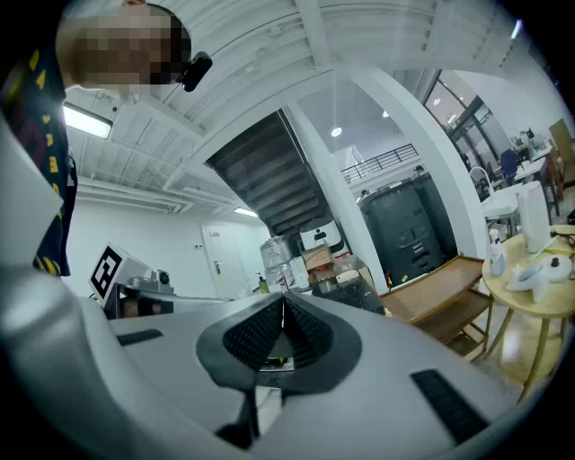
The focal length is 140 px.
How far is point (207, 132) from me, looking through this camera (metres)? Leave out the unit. 1.380
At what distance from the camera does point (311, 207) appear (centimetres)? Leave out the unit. 267.5
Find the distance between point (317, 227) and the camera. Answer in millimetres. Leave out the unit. 1753
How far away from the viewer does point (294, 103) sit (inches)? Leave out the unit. 48.5
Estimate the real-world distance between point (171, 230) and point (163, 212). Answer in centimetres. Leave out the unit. 38.5
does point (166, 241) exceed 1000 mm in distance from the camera yes
